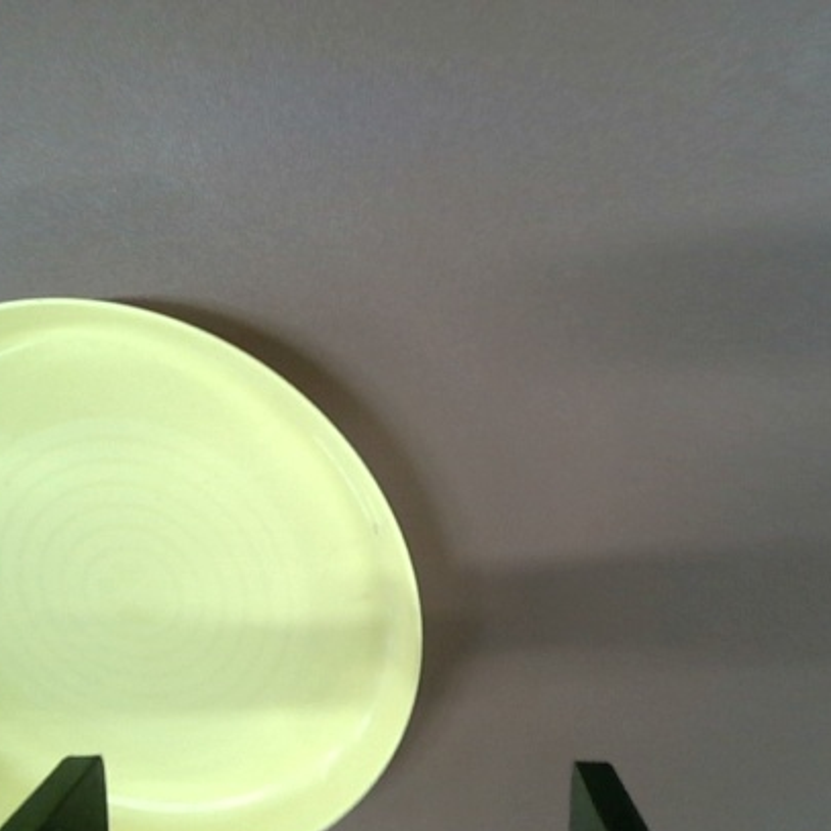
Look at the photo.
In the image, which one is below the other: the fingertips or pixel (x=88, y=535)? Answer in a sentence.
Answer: In the image, the fingertips are below pixel (x=88, y=535).
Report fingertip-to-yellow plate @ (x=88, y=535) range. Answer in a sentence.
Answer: The fingertips are 4.7 inches from the yellow plate.
